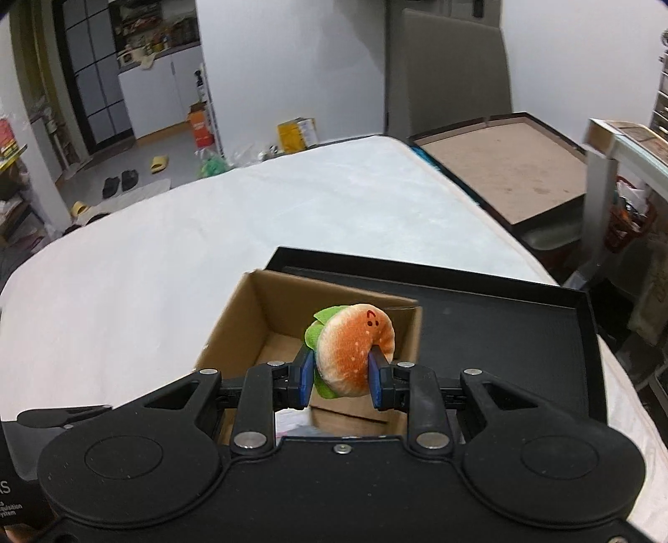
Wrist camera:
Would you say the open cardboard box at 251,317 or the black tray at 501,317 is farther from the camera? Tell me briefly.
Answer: The black tray, by depth.
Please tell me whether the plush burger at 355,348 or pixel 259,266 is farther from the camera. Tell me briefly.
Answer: Pixel 259,266 lies farther out.
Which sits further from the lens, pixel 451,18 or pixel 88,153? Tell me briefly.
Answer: I think pixel 88,153.
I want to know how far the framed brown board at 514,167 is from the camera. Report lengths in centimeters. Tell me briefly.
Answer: The camera is 57.0 cm from the framed brown board at 514,167.
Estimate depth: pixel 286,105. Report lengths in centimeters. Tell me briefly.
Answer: About 134.0 cm from the camera.
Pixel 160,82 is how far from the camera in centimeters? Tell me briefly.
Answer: I'd say 179.7 cm.
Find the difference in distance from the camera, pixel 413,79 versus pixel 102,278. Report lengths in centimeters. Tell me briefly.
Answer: It's 20.6 cm farther away.
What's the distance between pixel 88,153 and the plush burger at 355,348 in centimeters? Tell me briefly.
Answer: The distance is about 348.3 cm.
